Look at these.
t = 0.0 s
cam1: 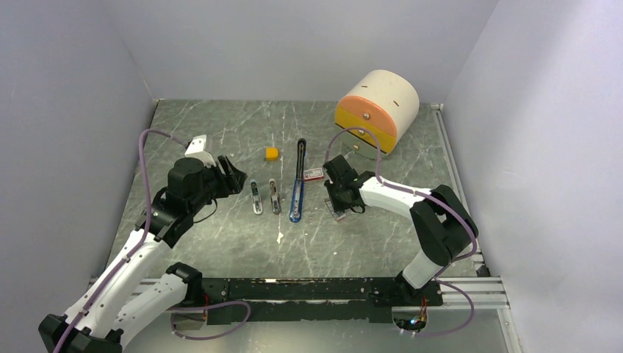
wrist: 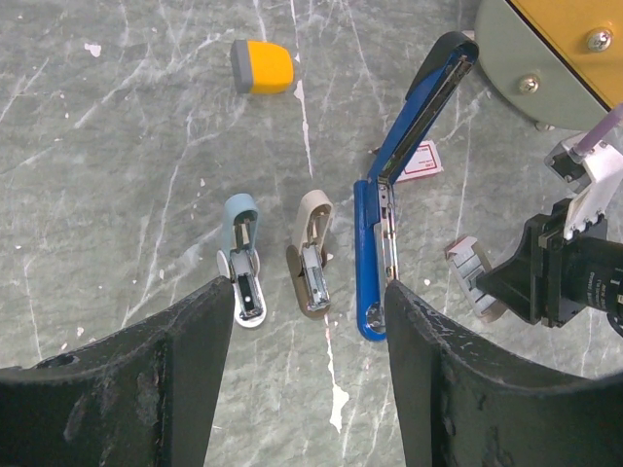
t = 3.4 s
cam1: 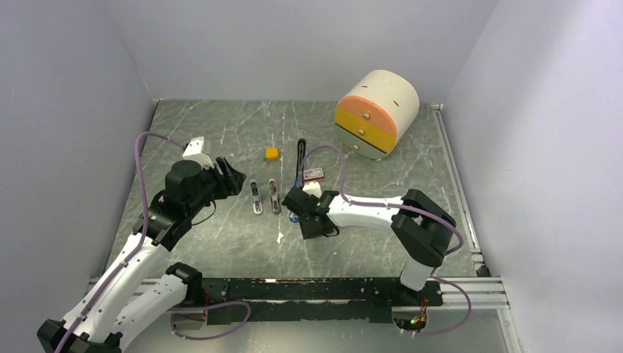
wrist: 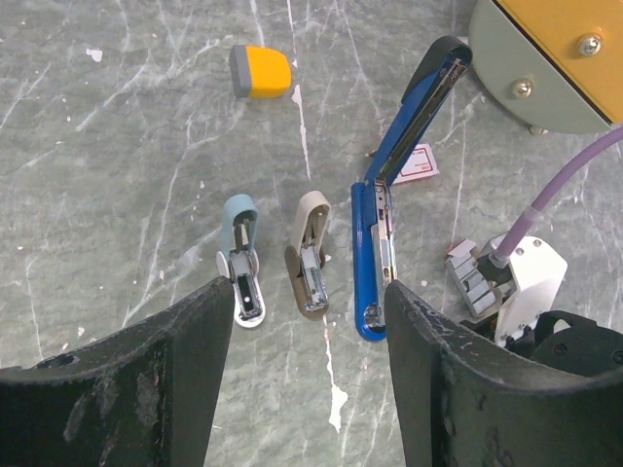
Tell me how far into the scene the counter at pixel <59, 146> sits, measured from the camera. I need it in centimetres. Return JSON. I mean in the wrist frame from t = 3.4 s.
{"answer_cm": 32.2}
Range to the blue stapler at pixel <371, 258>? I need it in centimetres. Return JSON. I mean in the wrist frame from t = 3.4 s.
{"answer_cm": 39.5}
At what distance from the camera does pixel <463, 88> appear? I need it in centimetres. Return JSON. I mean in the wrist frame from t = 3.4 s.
{"answer_cm": 52.2}
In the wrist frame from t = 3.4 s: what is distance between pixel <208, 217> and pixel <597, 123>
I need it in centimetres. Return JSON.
{"answer_cm": 44.8}
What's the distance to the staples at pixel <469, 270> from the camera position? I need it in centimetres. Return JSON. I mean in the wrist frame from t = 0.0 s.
{"answer_cm": 44.1}
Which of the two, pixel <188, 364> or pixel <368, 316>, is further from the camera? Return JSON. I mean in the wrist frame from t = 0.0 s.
{"answer": "pixel <368, 316>"}
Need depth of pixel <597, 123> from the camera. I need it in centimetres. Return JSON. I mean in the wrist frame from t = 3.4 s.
{"answer_cm": 47.3}
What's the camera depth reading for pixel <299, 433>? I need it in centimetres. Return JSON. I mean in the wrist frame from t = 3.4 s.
{"answer_cm": 34.6}
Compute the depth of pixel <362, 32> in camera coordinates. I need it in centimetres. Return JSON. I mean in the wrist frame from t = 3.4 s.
{"answer_cm": 47.3}
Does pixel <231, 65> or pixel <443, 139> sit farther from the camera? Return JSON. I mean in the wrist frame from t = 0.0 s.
{"answer": "pixel <443, 139>"}
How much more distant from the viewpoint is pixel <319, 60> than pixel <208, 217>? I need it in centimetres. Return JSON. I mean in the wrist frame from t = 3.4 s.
{"answer_cm": 8.3}
